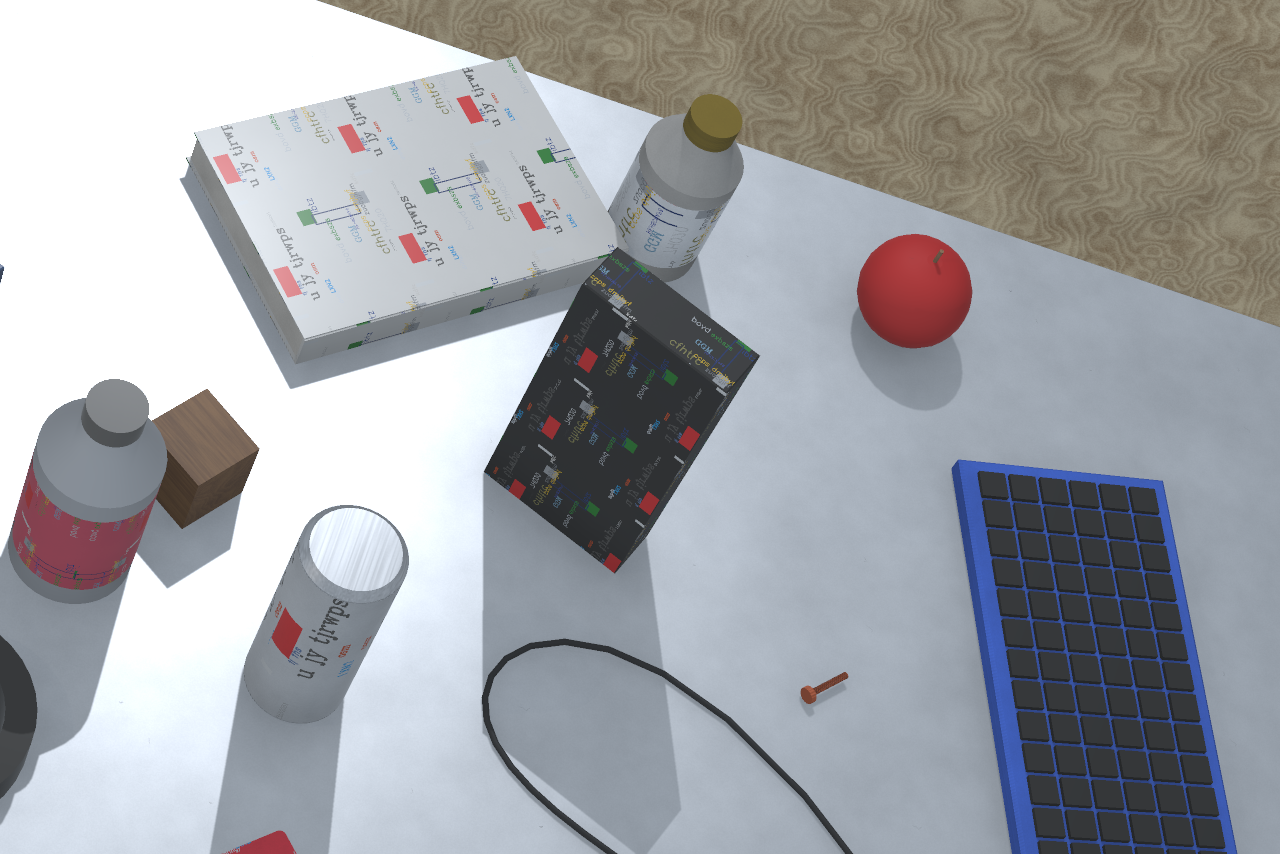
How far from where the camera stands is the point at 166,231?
1662 mm

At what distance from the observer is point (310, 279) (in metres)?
1.645

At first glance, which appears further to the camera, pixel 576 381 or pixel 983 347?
pixel 983 347

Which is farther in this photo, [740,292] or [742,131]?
[742,131]

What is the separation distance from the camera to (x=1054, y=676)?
166.9 cm

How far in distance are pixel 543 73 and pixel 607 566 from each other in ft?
2.257

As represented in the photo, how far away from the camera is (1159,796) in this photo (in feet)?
5.407

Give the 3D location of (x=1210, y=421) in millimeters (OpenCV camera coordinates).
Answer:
(341, -3, 1827)

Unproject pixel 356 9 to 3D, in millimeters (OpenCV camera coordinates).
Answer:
(-205, -302, 2209)

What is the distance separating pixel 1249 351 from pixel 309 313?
598mm

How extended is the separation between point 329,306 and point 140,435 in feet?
0.728

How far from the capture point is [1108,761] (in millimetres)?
1650

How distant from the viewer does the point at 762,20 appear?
215.4 cm

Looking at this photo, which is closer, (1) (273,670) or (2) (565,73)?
(1) (273,670)

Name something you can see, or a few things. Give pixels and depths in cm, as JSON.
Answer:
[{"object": "box", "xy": [619, 409], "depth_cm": 154.4}, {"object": "can", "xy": [325, 613], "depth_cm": 143.4}]

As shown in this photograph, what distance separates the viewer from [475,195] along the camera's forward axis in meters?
1.711

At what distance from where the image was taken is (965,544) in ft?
5.622

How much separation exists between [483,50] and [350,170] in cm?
54.8
